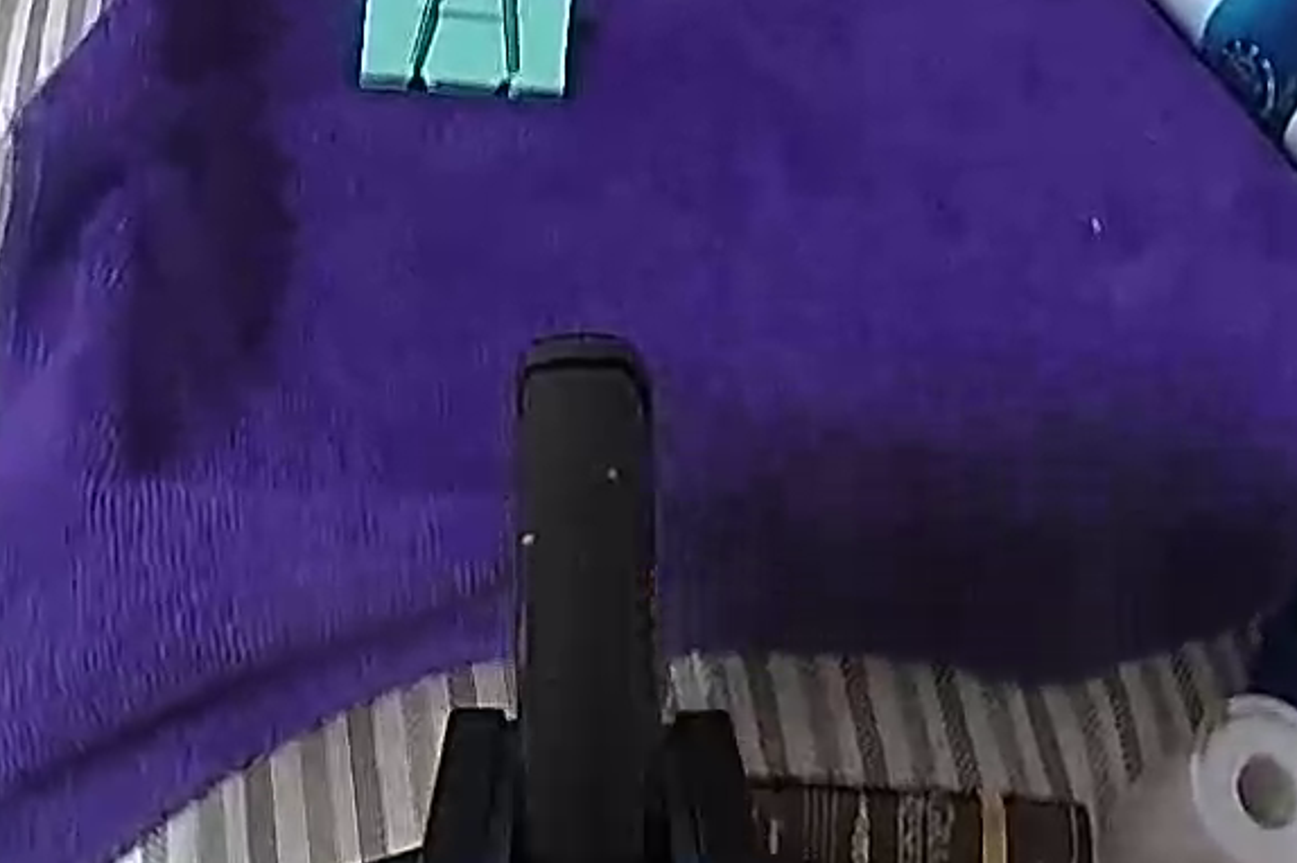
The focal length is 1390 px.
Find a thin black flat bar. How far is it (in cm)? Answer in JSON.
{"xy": [586, 547], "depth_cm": 11.1}
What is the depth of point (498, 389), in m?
0.234
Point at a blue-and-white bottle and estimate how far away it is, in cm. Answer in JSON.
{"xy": [1273, 44], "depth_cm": 29.9}
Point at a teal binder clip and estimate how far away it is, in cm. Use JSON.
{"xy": [471, 21], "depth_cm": 26.9}
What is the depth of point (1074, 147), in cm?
29.8
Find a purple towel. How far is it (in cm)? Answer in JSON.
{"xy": [825, 227], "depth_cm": 26.9}
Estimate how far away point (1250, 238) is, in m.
0.292
